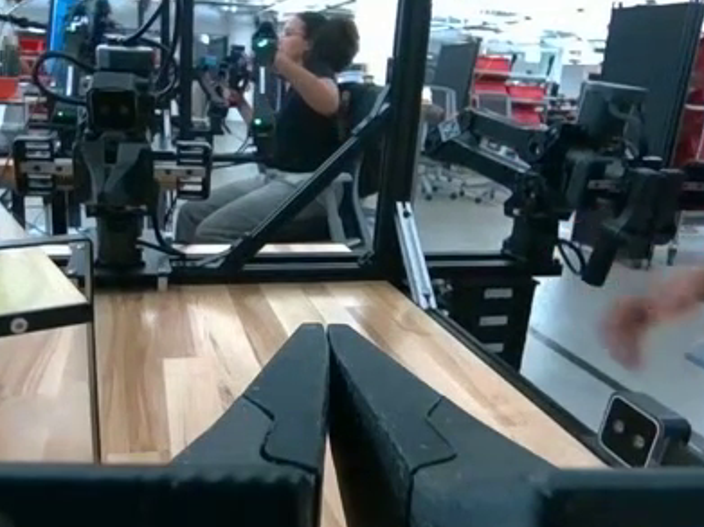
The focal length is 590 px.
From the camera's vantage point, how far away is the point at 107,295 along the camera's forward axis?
66.7 centimetres

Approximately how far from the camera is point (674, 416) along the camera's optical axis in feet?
1.436

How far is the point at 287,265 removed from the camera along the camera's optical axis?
0.787 metres

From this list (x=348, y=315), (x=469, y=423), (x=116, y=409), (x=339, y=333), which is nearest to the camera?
(x=469, y=423)

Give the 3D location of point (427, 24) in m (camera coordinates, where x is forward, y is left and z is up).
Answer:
(0.742, -0.093, 0.301)

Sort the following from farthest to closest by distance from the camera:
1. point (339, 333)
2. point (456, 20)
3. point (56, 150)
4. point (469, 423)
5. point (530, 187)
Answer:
point (456, 20)
point (530, 187)
point (56, 150)
point (339, 333)
point (469, 423)

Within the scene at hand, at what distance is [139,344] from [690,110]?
162.25 inches

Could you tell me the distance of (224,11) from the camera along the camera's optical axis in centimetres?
444.9

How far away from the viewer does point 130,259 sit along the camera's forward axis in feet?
2.303

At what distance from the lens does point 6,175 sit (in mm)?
517

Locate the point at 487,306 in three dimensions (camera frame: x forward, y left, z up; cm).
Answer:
(87.6, -19.1, -6.2)

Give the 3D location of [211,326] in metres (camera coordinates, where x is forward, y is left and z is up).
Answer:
(0.621, 0.154, -0.068)

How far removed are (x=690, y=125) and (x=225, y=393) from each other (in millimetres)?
4135

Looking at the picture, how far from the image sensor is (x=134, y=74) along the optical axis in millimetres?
543

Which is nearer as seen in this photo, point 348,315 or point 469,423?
point 469,423

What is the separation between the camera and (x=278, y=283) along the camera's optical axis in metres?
0.769

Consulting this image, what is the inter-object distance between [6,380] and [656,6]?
4235 mm

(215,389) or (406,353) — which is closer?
(215,389)

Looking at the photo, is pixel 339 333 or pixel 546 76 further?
pixel 546 76

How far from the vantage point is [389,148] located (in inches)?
30.48

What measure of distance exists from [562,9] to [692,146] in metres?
1.787

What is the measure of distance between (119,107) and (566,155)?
1.952 feet

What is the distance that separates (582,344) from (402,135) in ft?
7.745
